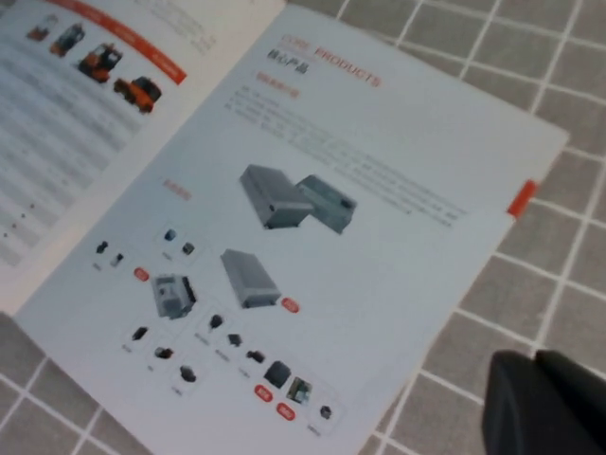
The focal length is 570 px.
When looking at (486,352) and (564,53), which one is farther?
(564,53)

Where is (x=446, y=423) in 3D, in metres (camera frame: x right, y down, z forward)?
(0.072, 0.091, 0.286)

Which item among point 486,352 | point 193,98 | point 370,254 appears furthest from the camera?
point 193,98

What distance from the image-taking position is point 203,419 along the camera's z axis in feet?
1.00

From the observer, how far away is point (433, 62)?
0.37 meters

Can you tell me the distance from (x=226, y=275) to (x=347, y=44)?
17.9cm

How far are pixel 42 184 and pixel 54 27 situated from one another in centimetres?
13.6

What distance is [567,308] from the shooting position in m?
0.30

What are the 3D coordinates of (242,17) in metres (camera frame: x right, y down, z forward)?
(-0.042, -0.158, 0.411)

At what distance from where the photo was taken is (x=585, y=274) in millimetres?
304

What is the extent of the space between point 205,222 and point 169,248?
1.05 inches

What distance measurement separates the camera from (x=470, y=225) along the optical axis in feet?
1.06

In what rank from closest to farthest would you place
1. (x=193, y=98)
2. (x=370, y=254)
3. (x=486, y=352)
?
(x=486, y=352) < (x=370, y=254) < (x=193, y=98)

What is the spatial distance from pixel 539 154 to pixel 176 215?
21.8 centimetres

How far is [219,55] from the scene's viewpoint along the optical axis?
1.315 ft

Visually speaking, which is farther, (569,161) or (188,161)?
(188,161)

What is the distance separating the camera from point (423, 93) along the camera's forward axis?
0.36m

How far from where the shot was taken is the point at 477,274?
313 millimetres

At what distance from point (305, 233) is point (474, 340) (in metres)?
0.11

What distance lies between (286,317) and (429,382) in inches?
3.28

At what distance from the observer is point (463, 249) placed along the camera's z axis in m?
0.32

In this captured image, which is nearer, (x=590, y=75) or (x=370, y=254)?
(x=370, y=254)

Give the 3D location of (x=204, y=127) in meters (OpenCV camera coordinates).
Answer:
(-0.063, -0.074, 0.379)
